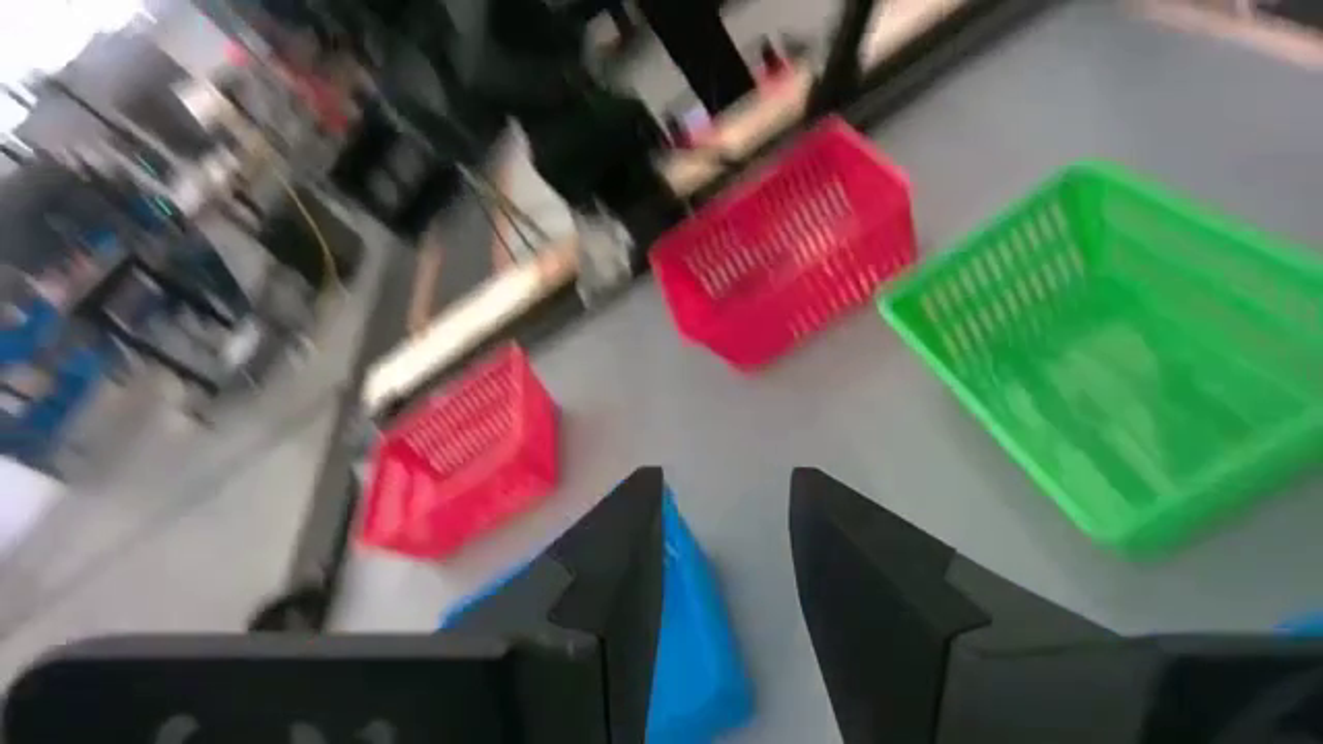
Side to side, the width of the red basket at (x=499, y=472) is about 6.4 in.
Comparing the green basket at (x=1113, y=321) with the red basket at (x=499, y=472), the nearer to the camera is the green basket.
